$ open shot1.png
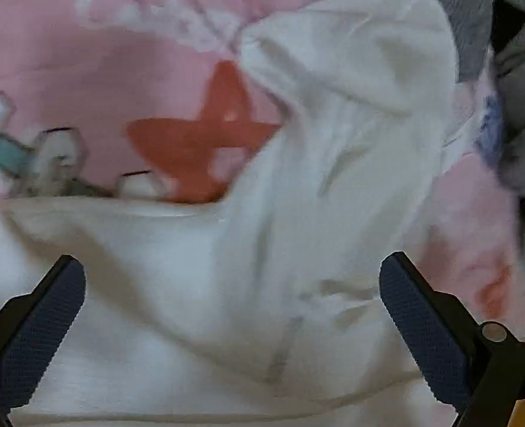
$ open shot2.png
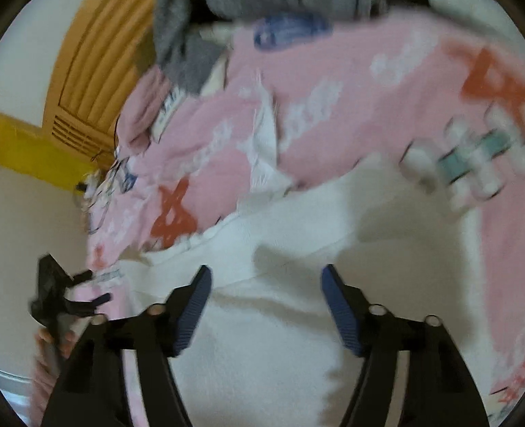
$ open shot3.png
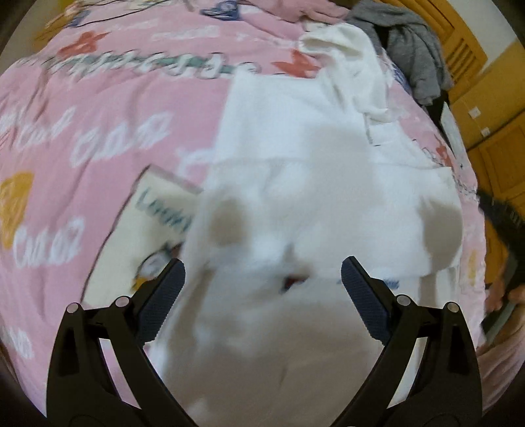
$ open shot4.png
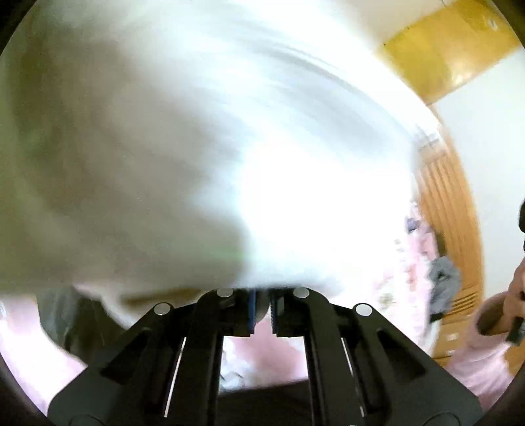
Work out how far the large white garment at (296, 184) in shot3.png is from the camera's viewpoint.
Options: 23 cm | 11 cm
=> 23 cm
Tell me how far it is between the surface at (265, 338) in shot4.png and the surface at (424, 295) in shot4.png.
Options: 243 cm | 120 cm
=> 120 cm
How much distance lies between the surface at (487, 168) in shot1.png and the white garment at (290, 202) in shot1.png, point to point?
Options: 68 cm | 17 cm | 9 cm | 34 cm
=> 34 cm
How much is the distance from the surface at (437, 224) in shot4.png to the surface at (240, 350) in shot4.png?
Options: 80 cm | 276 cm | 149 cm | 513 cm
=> 149 cm
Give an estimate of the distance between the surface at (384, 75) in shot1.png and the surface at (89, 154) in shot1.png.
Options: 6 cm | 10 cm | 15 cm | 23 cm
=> 23 cm
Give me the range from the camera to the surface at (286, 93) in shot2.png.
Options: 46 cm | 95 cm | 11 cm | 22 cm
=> 22 cm
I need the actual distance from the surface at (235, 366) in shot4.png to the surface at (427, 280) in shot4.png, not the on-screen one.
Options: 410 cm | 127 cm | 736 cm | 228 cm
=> 127 cm
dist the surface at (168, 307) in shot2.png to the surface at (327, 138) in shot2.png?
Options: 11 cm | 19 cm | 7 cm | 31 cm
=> 19 cm
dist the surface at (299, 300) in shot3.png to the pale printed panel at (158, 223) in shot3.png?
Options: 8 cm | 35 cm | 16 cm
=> 16 cm
